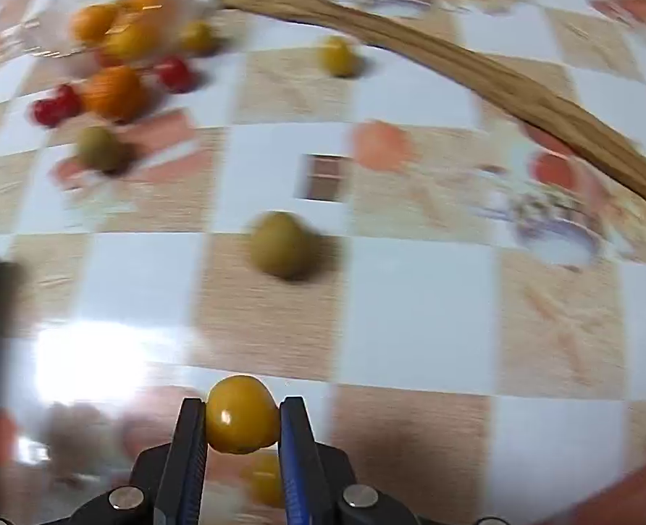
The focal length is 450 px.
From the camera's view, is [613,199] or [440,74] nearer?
[613,199]

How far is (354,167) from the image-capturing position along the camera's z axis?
8.24 inches

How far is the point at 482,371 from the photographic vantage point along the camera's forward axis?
0.167 metres

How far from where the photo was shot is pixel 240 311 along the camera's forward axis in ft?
0.615

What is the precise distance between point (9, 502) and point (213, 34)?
0.969 ft

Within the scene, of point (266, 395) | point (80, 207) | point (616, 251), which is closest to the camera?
point (266, 395)

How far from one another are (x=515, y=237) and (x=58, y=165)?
0.258 metres

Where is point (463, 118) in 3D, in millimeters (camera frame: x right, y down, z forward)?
(74, -74, 214)

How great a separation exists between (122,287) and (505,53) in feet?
0.828

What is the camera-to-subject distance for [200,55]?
257mm

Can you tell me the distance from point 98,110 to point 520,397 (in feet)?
0.854

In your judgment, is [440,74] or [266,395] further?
[440,74]

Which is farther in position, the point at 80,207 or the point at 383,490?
the point at 80,207

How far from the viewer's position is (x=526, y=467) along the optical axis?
15.0cm

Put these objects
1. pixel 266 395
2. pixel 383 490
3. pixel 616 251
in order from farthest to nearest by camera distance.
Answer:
pixel 616 251 > pixel 383 490 > pixel 266 395

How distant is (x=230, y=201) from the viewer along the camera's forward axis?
210 mm

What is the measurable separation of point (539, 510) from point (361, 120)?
0.643ft

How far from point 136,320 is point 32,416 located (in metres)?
0.077

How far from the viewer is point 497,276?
182mm

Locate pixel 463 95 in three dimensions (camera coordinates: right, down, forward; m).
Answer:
(0.078, -0.089, 0.220)

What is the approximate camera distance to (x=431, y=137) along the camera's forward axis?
212mm

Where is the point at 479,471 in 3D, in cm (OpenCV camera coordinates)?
(6.4, 7.8, 15.2)

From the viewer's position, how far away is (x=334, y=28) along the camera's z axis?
9.78 inches
